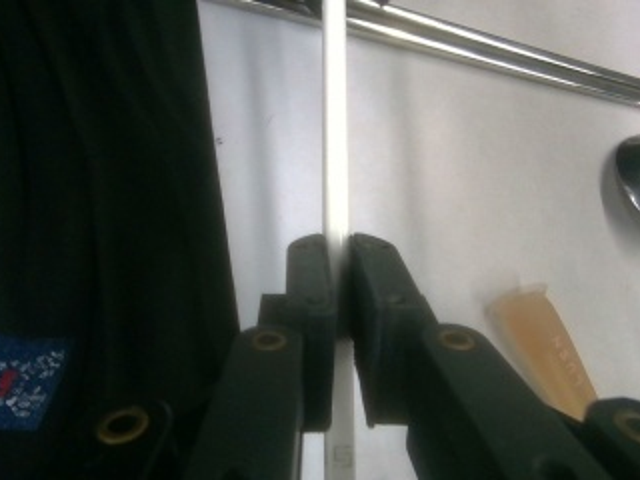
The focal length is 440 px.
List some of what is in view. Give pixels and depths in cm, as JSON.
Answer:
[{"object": "white stick", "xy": [335, 129], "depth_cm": 8.6}]

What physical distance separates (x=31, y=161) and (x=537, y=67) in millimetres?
228

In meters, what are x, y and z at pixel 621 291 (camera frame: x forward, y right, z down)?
(0.178, 0.120, 0.020)

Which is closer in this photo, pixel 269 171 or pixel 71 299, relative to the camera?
pixel 269 171

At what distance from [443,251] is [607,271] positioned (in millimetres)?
66

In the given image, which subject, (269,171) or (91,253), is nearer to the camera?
(269,171)

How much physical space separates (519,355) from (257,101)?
14.5 centimetres

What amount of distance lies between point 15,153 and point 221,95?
0.333 ft

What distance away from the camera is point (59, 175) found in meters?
0.204

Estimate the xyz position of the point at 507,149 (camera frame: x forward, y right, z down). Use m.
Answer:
(0.179, 0.075, -0.037)

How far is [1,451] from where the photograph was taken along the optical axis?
196 millimetres

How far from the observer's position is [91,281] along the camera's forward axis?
20.8 centimetres

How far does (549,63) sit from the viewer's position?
7.19 inches

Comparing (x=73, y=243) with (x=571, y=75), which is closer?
(x=571, y=75)

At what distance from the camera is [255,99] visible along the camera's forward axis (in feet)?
0.574

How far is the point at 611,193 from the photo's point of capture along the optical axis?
0.592 ft

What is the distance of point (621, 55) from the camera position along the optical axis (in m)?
0.185

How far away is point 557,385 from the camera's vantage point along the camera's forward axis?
16.1 centimetres
